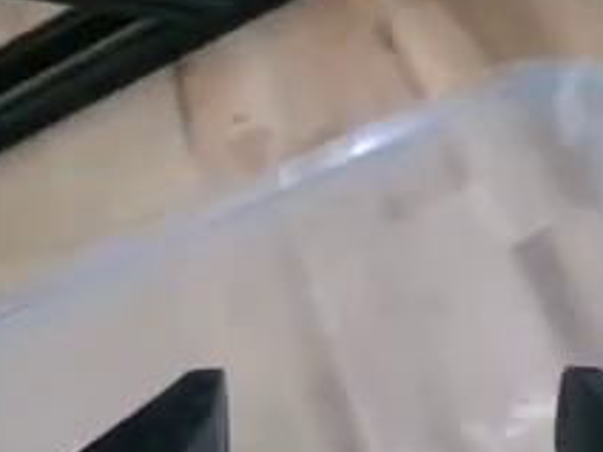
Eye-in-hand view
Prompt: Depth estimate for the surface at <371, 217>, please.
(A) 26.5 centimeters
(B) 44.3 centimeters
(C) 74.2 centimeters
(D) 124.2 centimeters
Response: (B)

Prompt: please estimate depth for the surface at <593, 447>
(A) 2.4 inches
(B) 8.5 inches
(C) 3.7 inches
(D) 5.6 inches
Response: (C)

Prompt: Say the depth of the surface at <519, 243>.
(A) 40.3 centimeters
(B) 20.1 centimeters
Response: (A)

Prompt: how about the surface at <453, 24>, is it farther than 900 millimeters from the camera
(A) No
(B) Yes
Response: (A)

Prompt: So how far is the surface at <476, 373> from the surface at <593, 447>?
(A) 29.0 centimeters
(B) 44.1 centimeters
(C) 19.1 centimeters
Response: (A)

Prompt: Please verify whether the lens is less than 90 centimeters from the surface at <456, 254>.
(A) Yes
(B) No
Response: (A)

